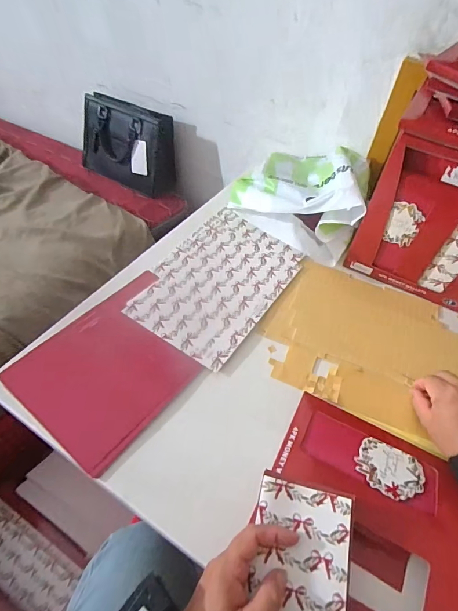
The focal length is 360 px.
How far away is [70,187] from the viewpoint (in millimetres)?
937

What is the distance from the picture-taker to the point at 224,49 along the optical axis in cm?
79.5

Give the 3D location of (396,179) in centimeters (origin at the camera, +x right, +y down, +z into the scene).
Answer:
(23.4, -17.6, 49.7)

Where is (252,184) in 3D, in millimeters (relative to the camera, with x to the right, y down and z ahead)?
(45, -231, 675)

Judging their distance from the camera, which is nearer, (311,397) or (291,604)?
(291,604)

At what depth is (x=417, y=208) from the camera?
0.511m

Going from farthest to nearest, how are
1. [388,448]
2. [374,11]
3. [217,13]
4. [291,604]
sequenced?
[217,13] → [374,11] → [388,448] → [291,604]

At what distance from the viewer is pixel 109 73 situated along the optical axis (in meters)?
0.954

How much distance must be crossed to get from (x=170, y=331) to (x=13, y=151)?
847mm

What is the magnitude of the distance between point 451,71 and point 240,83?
0.544 metres

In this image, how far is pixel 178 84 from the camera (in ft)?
2.938

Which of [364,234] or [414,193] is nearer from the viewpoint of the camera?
[414,193]

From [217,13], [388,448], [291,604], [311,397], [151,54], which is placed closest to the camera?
[291,604]

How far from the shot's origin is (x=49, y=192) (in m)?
0.893

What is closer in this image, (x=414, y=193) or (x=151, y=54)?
(x=414, y=193)

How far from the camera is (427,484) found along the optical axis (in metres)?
0.386

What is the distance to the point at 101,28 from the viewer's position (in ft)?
2.927

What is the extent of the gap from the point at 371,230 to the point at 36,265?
65.7cm

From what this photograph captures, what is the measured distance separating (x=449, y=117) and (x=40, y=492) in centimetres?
98.0

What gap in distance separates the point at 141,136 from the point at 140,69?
16.6cm

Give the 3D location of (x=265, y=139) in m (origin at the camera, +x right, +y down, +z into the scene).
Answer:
(0.087, -0.399, 0.858)

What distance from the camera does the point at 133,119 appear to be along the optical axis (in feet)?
2.985

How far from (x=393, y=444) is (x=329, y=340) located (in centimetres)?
16.2
